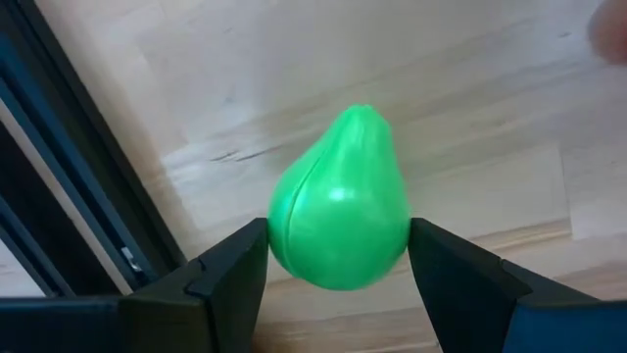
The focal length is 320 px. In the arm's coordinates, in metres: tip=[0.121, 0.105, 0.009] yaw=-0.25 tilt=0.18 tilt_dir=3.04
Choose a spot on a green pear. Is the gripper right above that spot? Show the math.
Green pear: at (340, 200)
Going straight down, the gripper lands at: (345, 235)
Error right in the image ≈ -0.001 m
Error up in the image ≈ 0.017 m
Image right, in the arm's axes = (cos(yaw), sin(yaw)) = (cos(-0.25), sin(-0.25)) = (0.969, -0.247)
Image up, in the arm's axes = (-sin(yaw), cos(yaw)) = (0.247, 0.969)
Move = error right × image right + error up × image up = -0.001 × (0.969, -0.247) + 0.017 × (0.247, 0.969) = (0.003, 0.017) m
New position = tip + move = (0.121, 0.105) + (0.003, 0.017) = (0.124, 0.122) m
Distance to move = √(0.003² + 0.017²) = 0.017 m
Lined up (within 0.02 m)? 0.017 < 0.02, so yes
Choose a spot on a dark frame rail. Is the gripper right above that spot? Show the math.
Dark frame rail: at (69, 186)
Going straight down, the gripper lands at: (345, 235)
Error right in the image ≈ -0.121 m
Error up in the image ≈ 0.005 m
Image right, in the arm's axes = (cos(yaw), sin(yaw)) = (cos(-0.25), sin(-0.25)) = (0.969, -0.247)
Image up, in the arm's axes = (-sin(yaw), cos(yaw)) = (0.247, 0.969)
Move = error right × image right + error up × image up = -0.121 × (0.969, -0.247) + 0.005 × (0.247, 0.969) = (-0.116, 0.035) m
New position = tip + move = (0.121, 0.105) + (-0.116, 0.035) = (0.005, 0.140) m
Distance to move = √((-0.116)² + 0.035²) = 0.121 m
Lined up (within 0.02 m)? 0.121 ≥ 0.02, so no
